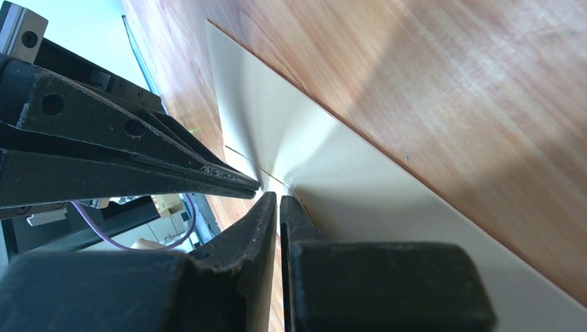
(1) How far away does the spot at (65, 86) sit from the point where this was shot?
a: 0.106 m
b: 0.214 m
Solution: a
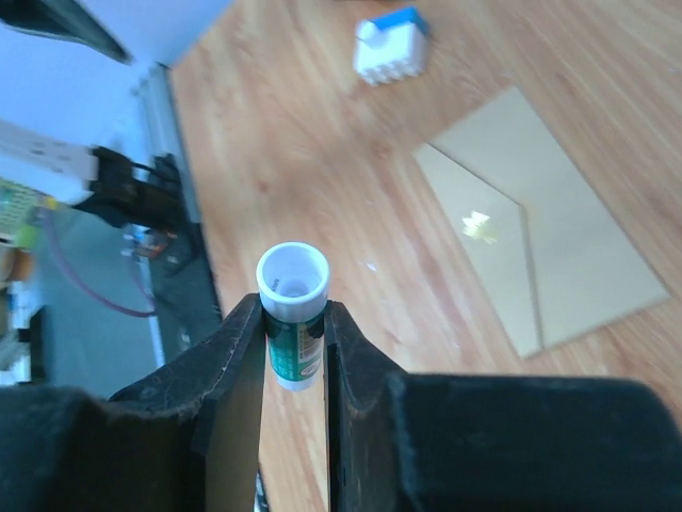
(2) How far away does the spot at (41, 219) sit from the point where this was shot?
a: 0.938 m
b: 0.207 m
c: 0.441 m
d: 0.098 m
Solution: a
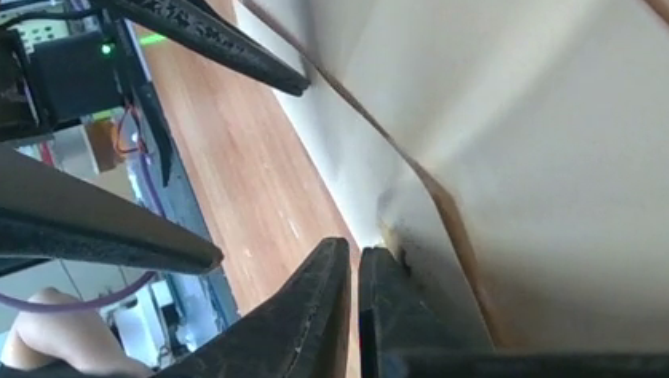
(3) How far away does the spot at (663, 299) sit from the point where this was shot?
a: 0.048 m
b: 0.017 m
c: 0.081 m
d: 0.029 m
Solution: c
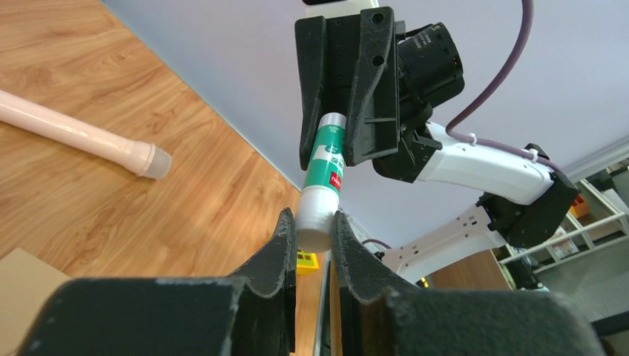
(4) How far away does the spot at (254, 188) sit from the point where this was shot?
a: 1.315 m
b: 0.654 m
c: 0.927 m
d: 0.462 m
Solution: b
